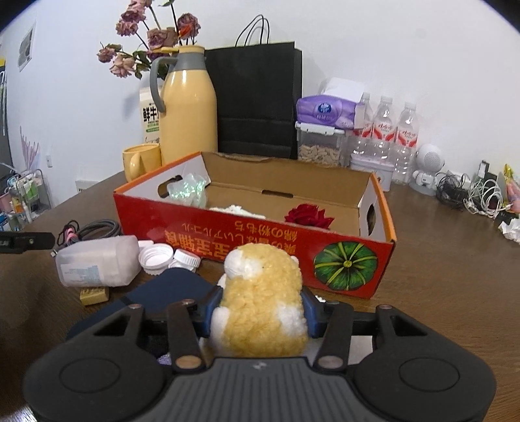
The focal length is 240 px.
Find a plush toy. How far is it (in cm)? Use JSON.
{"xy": [259, 320], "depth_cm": 9.6}
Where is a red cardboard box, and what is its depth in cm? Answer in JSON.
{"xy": [345, 258], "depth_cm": 20.5}
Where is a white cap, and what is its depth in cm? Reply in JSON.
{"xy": [187, 258], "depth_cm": 24.2}
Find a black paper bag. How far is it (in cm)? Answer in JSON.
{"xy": [257, 81], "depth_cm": 49.4}
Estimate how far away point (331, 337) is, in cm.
6.9
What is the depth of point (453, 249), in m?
0.304
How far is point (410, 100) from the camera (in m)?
0.473
